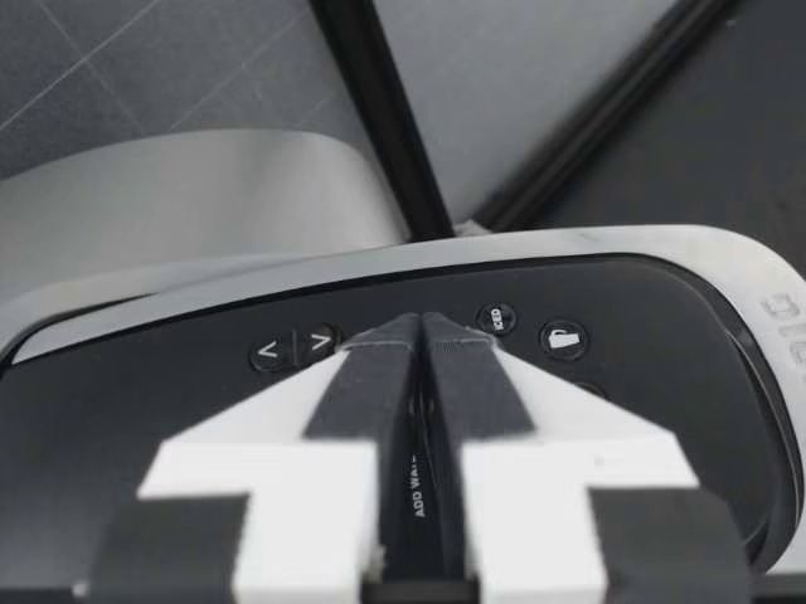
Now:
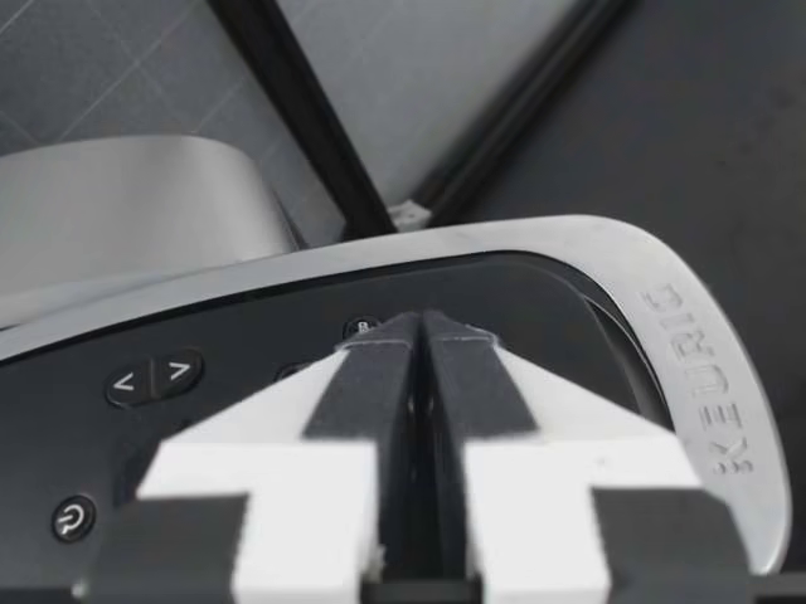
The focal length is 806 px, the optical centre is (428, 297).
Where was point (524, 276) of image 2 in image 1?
[650, 277]
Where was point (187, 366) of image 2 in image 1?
[327, 339]
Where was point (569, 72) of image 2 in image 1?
[632, 109]
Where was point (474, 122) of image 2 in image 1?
[538, 150]
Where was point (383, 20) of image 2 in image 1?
[471, 44]
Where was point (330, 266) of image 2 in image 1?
[463, 256]
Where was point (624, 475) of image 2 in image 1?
on the gripper
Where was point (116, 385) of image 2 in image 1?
[260, 352]
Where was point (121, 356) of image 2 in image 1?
[262, 326]
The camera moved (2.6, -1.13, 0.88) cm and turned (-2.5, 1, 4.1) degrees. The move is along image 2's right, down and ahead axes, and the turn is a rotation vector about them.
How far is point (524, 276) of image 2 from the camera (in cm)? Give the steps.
Same point in image 1: (650, 277)
Lens distortion: small
With the camera's turn undone = (650, 277) rotated by (2.5, -1, -4.1) degrees = (632, 227)
Shift in x = 632 - 524 = 108 px
Pixels from centre = 632 - 428 = 204 px
Depth = (focal length * move right - pixels from centre * move ahead) / shift = (806 * 2.6 - 204 * 0.88) / 108 = (2095.6 - 179.52) / 108 = 1916.08 / 108 = 17.7 cm
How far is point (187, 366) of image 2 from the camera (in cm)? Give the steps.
Same point in image 1: (327, 339)
Lens distortion: small
With the camera's turn undone = (327, 339) rotated by (2.5, -1, -4.1) degrees = (315, 311)
Shift in x = 315 - 187 = 128 px
Pixels from centre = 315 - 428 = -113 px
Depth = (focal length * move right - pixels from centre * move ahead) / shift = (806 * 2.6 - (-113) * 0.88) / 128 = (2095.6 - (-99.44)) / 128 = 2195.04 / 128 = 17.1 cm
